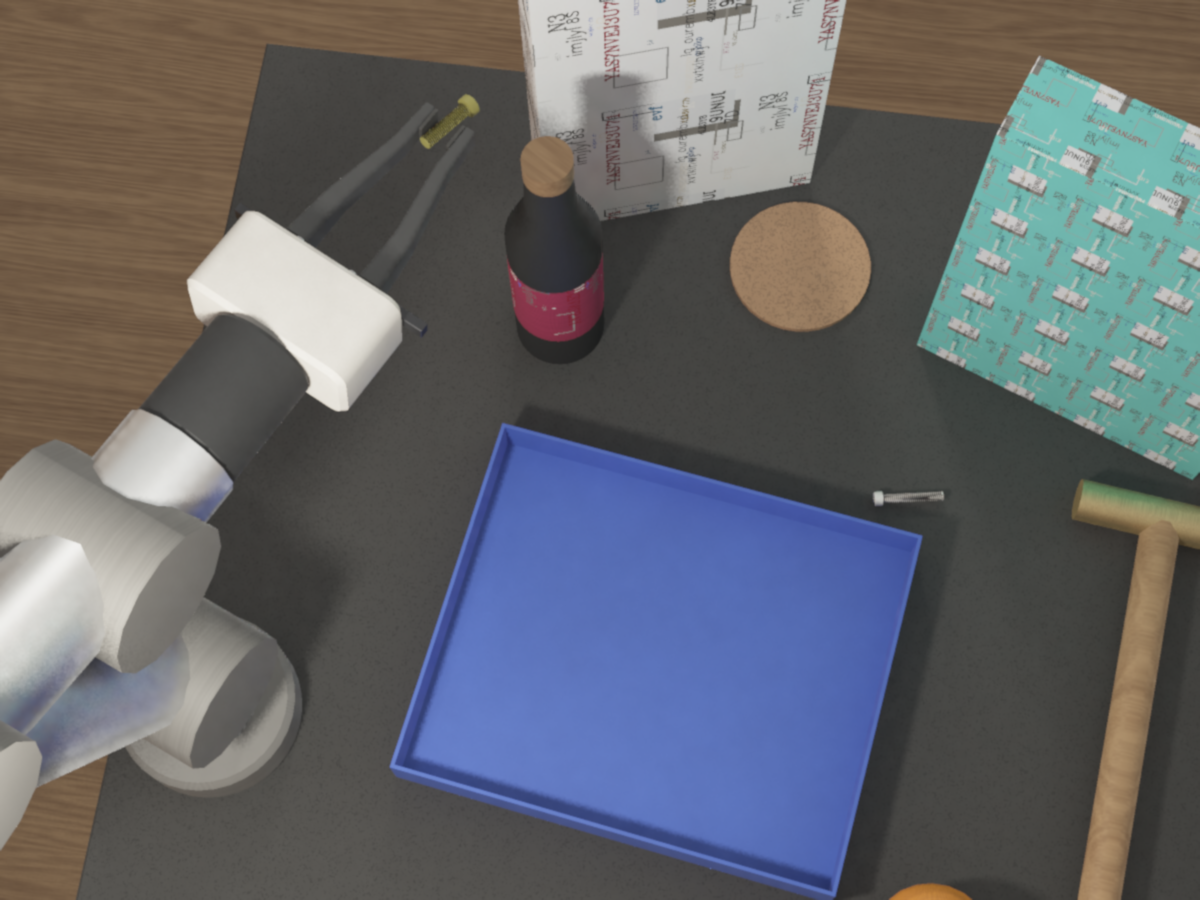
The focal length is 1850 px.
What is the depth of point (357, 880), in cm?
114.1
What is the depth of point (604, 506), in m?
1.218
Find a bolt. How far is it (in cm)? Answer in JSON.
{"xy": [905, 497], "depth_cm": 121.4}
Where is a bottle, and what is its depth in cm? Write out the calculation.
Location: (555, 258)
Opposite edges: (506, 252), (601, 247)
Span in the image = sqrt((601 - 506)**2 + (252 - 247)**2) = 95 px
True span ~ 5.8 cm
Depth = focal length * true span / span in the image = 1850 * 5.8 / 95 = 112.9 cm
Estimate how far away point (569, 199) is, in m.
1.075
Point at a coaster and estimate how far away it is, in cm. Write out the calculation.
Location: (800, 266)
Opposite edges: (730, 266), (869, 266)
Span in the image = 869 - 730 = 139 px
True span ~ 9.5 cm
Depth = focal length * true span / span in the image = 1850 * 9.5 / 139 = 126.4 cm
